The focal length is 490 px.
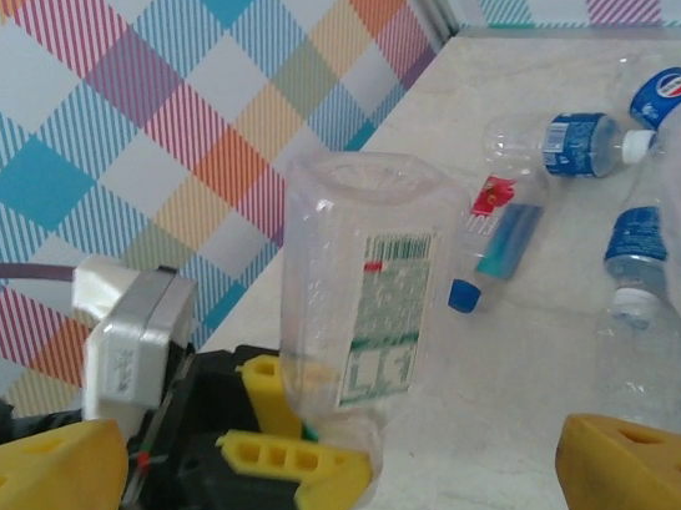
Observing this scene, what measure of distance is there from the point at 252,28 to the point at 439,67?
0.294m

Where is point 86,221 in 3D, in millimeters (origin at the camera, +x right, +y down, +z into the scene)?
(-331, -44, 631)

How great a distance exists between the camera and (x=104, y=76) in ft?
1.923

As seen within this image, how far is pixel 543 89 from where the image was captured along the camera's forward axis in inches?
24.24

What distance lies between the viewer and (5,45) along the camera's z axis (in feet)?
1.716

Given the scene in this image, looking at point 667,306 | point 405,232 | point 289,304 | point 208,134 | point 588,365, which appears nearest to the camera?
point 405,232

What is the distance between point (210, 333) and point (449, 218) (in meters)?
0.695

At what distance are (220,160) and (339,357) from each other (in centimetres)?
58.6

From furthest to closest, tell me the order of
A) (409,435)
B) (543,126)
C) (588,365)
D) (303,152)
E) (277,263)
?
(303,152), (277,263), (543,126), (409,435), (588,365)

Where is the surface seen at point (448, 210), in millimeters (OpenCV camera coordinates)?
(37, -15, 167)

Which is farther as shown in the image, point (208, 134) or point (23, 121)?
point (208, 134)

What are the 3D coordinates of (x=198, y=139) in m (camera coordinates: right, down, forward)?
(-0.197, -0.161, 0.678)

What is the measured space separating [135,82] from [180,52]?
0.229 ft

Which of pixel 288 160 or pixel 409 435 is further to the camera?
pixel 288 160

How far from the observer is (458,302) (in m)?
0.476

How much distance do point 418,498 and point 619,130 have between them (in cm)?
38.8

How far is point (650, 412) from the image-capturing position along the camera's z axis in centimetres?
36.9

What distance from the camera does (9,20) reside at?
51.8cm

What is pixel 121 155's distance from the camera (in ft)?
2.058

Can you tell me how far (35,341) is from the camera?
0.647m

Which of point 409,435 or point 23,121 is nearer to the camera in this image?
point 409,435

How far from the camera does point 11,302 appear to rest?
61.4 cm

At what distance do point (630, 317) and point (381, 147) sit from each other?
451 millimetres
